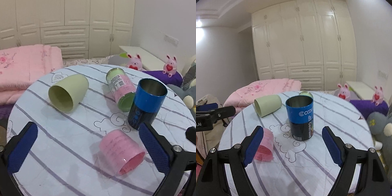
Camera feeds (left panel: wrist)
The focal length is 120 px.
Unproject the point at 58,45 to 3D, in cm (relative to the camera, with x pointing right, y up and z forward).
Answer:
(-65.3, 85.7, 182.1)

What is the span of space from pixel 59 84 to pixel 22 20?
1938mm

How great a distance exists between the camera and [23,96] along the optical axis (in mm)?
337

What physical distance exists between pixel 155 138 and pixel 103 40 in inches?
83.99

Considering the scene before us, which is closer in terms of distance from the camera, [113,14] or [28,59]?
[28,59]

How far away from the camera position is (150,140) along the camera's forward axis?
0.297 feet

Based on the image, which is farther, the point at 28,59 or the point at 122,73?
the point at 28,59

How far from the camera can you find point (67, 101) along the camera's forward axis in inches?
13.37

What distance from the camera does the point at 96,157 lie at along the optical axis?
0.22 metres

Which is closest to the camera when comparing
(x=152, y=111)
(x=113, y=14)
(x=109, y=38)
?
(x=152, y=111)

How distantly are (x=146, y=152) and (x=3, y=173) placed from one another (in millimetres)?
255

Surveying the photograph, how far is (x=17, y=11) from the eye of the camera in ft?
4.09

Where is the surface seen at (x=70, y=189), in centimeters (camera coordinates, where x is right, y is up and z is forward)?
(-4.2, -15.7, 16.2)

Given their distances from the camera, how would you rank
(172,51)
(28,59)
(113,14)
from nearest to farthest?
(28,59) → (172,51) → (113,14)

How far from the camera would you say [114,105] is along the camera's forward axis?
34.5 centimetres

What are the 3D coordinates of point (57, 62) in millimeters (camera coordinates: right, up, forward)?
(-398, 348, 1140)

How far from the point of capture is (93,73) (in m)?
0.48

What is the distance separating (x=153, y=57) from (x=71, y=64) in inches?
44.40

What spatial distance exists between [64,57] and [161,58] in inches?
60.45

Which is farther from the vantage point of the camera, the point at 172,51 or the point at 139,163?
the point at 172,51

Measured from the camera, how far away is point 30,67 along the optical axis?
866mm

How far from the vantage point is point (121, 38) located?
200.7cm

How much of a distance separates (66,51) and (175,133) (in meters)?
2.01
